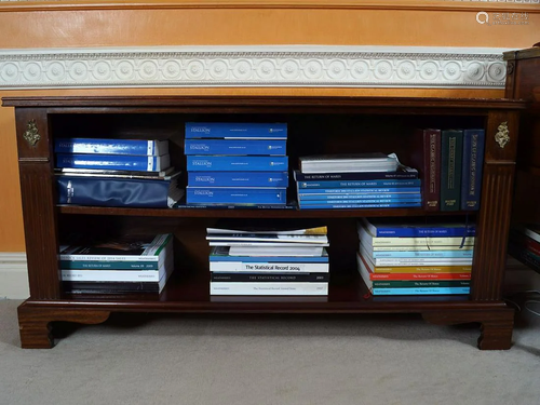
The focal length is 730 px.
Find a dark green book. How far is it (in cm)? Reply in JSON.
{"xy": [420, 283], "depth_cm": 189.6}
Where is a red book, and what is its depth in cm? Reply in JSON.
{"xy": [428, 165], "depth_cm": 181.3}
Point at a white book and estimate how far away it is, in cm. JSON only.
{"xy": [269, 238], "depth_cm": 188.0}
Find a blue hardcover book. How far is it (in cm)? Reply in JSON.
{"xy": [119, 191], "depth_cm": 184.4}
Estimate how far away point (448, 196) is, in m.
1.820
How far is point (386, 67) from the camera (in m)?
2.065
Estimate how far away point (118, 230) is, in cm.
213.0
